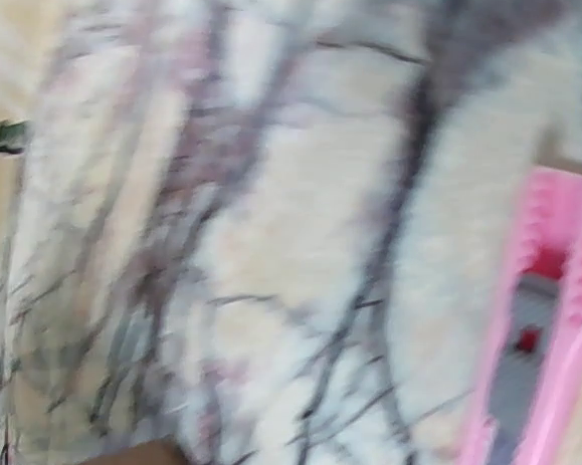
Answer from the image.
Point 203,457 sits 29.6 centimetres from the camera.
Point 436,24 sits 20.0 centimetres from the camera.
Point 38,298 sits 44.2 centimetres from the camera.
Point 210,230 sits 28.6 centimetres from the camera.
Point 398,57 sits 21.1 centimetres from the camera.
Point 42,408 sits 44.9 centimetres from the camera.
